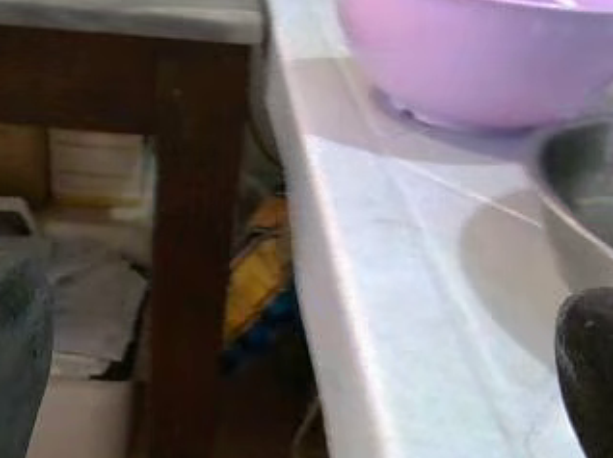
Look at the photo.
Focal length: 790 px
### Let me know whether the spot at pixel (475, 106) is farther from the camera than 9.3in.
Yes.

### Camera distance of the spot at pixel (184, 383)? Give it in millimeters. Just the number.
683

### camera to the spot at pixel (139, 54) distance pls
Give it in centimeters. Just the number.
51.0

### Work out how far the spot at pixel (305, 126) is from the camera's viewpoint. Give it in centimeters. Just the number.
34.4

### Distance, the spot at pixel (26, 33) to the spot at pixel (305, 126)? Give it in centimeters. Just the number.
24.3

